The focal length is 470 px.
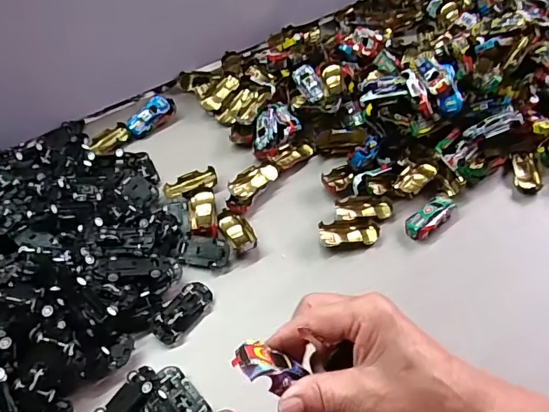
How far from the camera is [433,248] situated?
48.4 centimetres

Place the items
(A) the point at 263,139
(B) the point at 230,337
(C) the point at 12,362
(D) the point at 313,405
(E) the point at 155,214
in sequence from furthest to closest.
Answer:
1. (A) the point at 263,139
2. (E) the point at 155,214
3. (B) the point at 230,337
4. (C) the point at 12,362
5. (D) the point at 313,405

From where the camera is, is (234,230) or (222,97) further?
(222,97)

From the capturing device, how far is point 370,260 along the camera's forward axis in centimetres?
48.0

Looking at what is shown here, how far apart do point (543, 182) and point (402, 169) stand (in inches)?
6.42

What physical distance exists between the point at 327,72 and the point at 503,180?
24.4cm

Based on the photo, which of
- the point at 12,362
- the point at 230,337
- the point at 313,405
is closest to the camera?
the point at 313,405

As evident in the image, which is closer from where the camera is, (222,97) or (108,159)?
(108,159)

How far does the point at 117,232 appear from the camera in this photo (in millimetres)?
467

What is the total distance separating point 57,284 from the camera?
417 mm

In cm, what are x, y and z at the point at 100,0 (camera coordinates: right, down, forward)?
(-42.1, -49.7, 113.5)

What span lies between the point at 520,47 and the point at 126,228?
0.505m

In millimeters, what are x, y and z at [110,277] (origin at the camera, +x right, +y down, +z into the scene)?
(-151, 67, 433)

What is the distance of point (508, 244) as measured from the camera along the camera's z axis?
1.560ft

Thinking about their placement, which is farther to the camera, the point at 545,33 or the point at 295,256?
the point at 545,33

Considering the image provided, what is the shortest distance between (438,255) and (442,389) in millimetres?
256

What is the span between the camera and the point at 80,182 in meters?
0.525

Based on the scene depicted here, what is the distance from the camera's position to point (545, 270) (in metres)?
0.455

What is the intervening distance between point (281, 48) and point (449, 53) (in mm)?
222

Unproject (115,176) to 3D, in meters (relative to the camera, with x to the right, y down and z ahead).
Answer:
(-0.188, -0.034, 0.552)

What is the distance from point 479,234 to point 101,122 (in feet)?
1.616

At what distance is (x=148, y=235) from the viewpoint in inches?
18.62

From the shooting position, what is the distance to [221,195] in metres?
0.526
